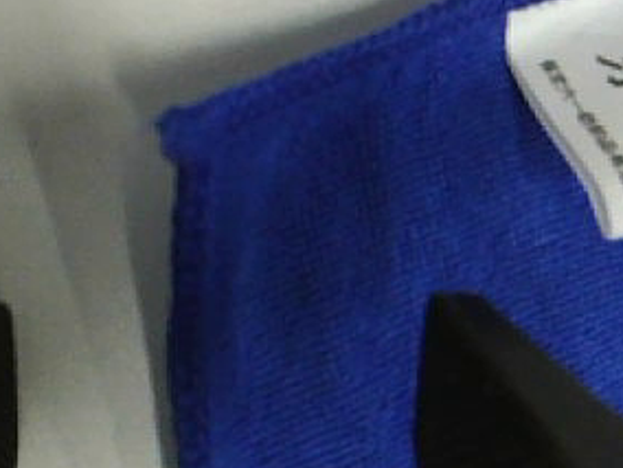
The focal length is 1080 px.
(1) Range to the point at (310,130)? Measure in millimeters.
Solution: around 136 mm
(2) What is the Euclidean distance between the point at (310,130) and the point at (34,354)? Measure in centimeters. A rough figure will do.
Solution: around 4 cm
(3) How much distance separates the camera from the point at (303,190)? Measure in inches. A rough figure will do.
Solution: around 5 in
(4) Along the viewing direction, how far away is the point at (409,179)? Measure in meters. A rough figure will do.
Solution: around 0.14 m
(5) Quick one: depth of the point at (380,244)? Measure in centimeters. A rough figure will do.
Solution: around 14 cm
